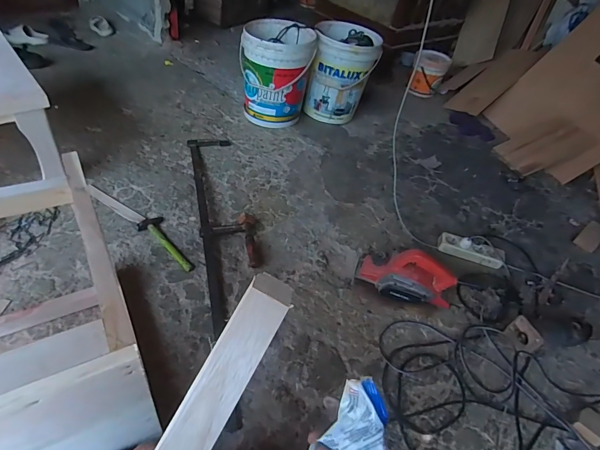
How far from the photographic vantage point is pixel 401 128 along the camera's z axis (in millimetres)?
1800

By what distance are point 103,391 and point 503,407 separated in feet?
2.933

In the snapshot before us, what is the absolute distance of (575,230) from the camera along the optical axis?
4.722ft

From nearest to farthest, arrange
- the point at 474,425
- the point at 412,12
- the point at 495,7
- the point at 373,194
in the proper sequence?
the point at 474,425 → the point at 373,194 → the point at 412,12 → the point at 495,7

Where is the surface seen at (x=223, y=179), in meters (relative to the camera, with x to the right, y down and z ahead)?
(-0.291, -0.171, 1.340)

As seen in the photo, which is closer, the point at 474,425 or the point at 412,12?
the point at 474,425

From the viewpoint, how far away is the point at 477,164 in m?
1.661

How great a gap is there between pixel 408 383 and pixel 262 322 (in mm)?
684

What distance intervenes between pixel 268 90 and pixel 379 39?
0.501m

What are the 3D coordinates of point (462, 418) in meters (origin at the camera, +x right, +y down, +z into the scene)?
(0.376, 0.455, 0.887)

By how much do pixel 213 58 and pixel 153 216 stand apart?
1319 mm

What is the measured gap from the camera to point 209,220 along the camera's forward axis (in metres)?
1.180

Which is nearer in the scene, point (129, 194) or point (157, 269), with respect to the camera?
point (157, 269)

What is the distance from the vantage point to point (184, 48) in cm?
209.0

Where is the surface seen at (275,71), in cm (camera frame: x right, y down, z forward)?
(-10.4, -61.6, 143.8)

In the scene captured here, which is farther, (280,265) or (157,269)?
(280,265)

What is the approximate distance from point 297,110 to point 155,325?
1.141m

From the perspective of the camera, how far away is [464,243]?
1.221m

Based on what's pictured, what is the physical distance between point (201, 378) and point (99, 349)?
6.76 inches

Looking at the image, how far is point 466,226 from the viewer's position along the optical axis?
4.457 feet

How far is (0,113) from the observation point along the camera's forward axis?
2.896ft

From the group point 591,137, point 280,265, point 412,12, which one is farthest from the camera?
point 412,12

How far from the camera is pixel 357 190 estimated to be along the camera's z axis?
1409 mm
